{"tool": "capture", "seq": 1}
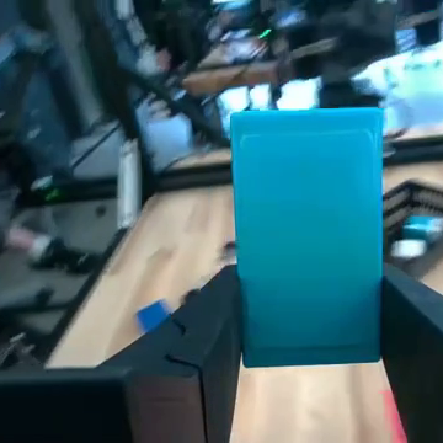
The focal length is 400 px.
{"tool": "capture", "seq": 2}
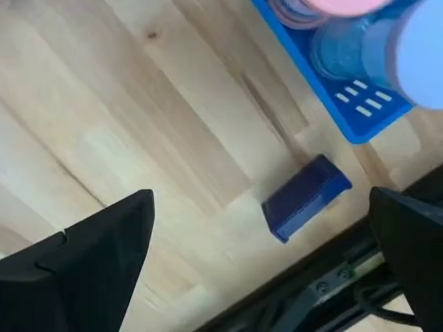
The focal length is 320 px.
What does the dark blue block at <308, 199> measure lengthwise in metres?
~0.063 m

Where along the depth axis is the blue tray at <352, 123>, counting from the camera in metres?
~0.185 m

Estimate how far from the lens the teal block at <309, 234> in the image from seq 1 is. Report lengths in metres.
~0.097 m

